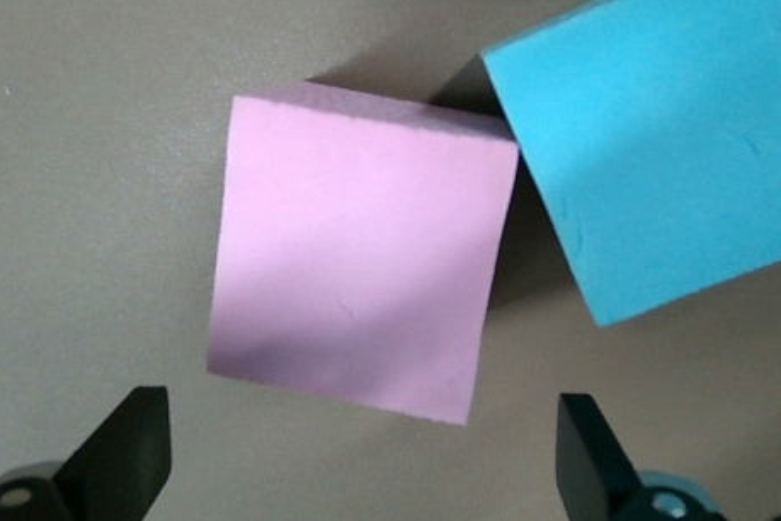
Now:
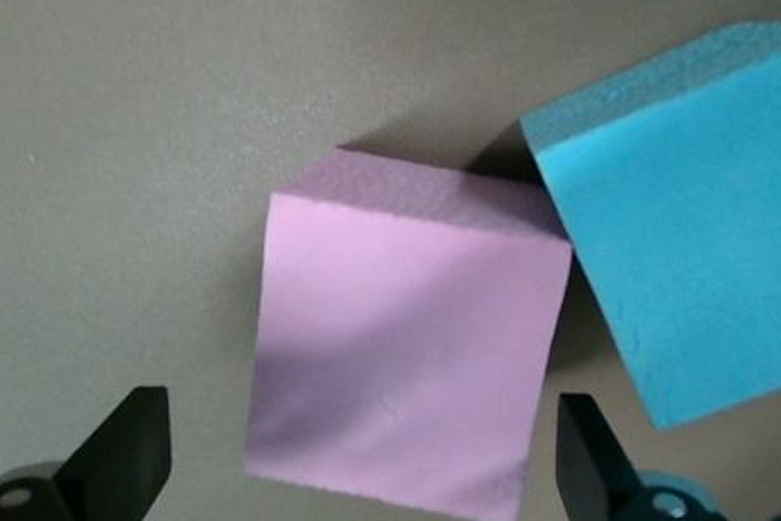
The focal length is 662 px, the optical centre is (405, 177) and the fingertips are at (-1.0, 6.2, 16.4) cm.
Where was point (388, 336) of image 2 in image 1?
[345, 237]
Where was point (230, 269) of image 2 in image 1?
[201, 201]
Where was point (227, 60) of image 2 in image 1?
out of view
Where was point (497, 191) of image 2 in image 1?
[456, 115]
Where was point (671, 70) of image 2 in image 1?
out of view
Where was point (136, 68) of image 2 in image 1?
[111, 4]
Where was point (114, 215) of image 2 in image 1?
[89, 148]
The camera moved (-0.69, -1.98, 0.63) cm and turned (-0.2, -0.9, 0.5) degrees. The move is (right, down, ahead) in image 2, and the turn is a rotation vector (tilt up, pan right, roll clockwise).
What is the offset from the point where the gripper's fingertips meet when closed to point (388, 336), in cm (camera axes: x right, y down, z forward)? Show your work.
Match in image 1: (345, 237)
Lens distortion: small
Without the rotation = (345, 237) rotated by (0.2, 0.9, -0.5) degrees = (356, 235)
Parallax in y = 235 − 336 = -101 px
Pixels from centre = 235 − 177 = 58 px
Depth = (focal length × move down − pixels from centre × move ahead) / parallax = (662 × (-1.98) − 58 × 0.63) / (-101) = (-1310.76 − 36.54) / (-101) = -1347.3 / (-101) = 13.3 cm
Right of the camera = (x − centre x) × depth / focal length = (388 − 405) × 13.3 / 662 = -0.3 cm
Down from the camera = (y − centre y) × depth / focal length = (336 − 177) × 13.3 / 662 = 3.2 cm
Offset = (right, down, depth) − fingertips = (-0.3, 3.2, 13.3) − (-1.0, 6.2, 16.4) = (0.7, -3.0, -3.1) cm
Would the fingertips close on that exact spot? no
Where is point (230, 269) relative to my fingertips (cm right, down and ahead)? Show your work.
Match in image 1: (201, 201)
Lens distortion: small
Without the rotation = (201, 201) rotated by (0.2, 0.9, -0.5) degrees = (213, 200)
Parallax in y = 200 − 269 = -69 px
Pixels from centre = 200 − 177 = 23 px
Depth = (focal length × move down − pixels from centre × move ahead) / parallax = (662 × (-1.98) − 23 × 0.63) / (-69) = (-1310.76 − 14.49) / (-69) = -1325.25 / (-69) = 19.2 cm
Right of the camera = (x − centre x) × depth / focal length = (230 − 405) × 19.2 / 662 = -5.1 cm
Down from the camera = (y − centre y) × depth / focal length = (269 − 177) × 19.2 / 662 = 2.7 cm
Offset = (right, down, depth) − fingertips = (-5.1, 2.7, 19.2) − (-1.0, 6.2, 16.4) = (-4.1, -3.5, 2.8) cm
Would the fingertips close on that exact spot? no
